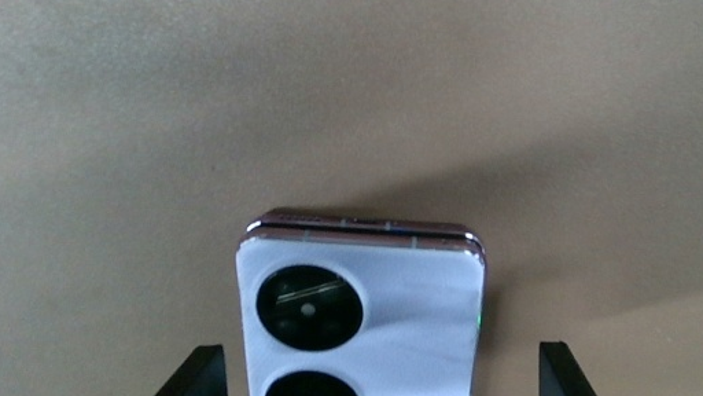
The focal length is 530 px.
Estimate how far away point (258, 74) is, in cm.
15.0
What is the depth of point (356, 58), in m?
0.147
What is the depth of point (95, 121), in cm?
15.7
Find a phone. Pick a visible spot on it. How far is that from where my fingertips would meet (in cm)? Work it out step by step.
Where the fingertips would meet: at (383, 352), depth ~ 16.4 cm
Phone: at (361, 308), depth ~ 15.8 cm
Ahead = object depth - fingertip depth = 15.8 - 16.4 = -0.6 cm
Right of the fingertips ~ -0.6 cm
Down from the fingertips ~ -1.5 cm
Straight-line distance = sqrt(ahead**2 + right**2 + down**2) = sqrt((-0.6)**2 + (-0.6)**2 + (-1.5)**2) = 1.7 cm
